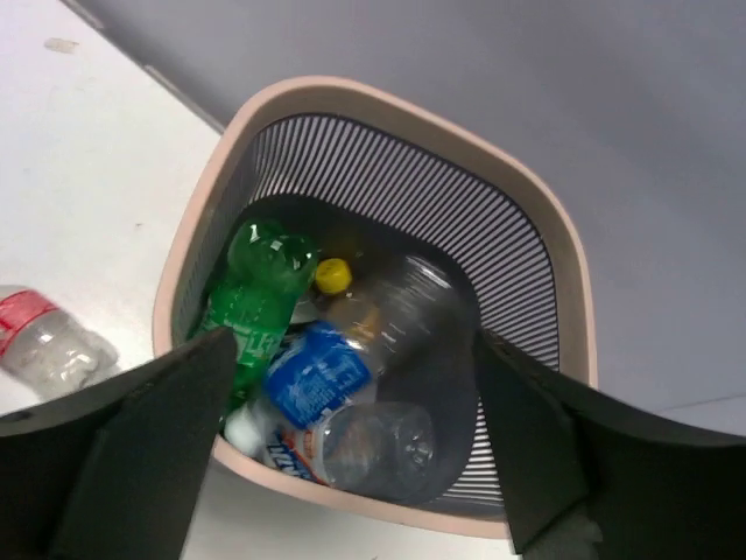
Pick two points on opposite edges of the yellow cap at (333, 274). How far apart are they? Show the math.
True size ≈ 3.8 cm
Opposite edges: (333, 258), (333, 295)
Apparent size = 295 − 258 = 37 px
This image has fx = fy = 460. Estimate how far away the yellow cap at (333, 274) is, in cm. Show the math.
Depth = focal length × true size ÷ apparent size = 460 × 3.8 ÷ 37 = 47.2 cm
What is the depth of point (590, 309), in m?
0.308
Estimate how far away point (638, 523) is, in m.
0.063
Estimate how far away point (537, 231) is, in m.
0.342
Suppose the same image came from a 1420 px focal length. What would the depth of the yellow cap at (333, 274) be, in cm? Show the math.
Depth = focal length × true size ÷ apparent size = 1420 × 3.8 ÷ 37 = 145.8 cm
